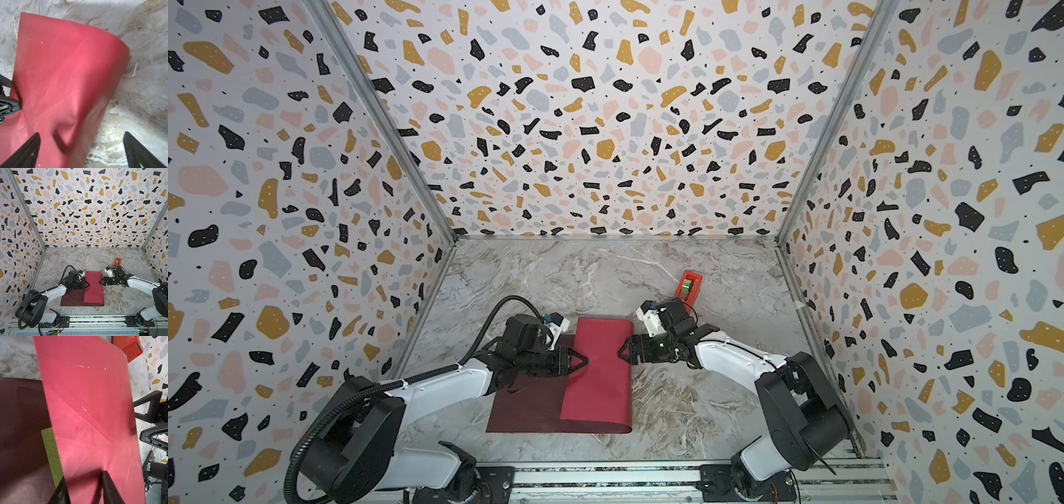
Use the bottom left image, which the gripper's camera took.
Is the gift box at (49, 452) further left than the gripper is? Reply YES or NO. YES
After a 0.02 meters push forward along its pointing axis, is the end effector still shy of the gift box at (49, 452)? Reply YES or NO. YES
